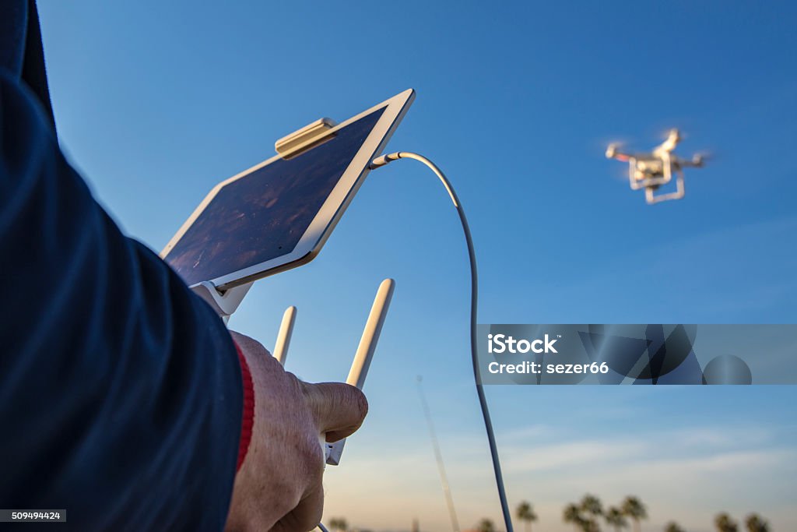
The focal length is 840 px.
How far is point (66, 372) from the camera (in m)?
0.286
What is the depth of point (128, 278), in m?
0.304
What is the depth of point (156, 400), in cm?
29.9
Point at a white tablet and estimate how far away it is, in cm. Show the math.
Position in the image: (282, 203)
Endpoints: (181, 275), (413, 98)
Apparent size = √((413 - 181)² + (275 - 98)²) = 292 px
Actual size ≈ 25.3 cm
Distance from the camera = focal length × actual size / apparent size = 840 × 25.3 / 292 = 72.8 cm
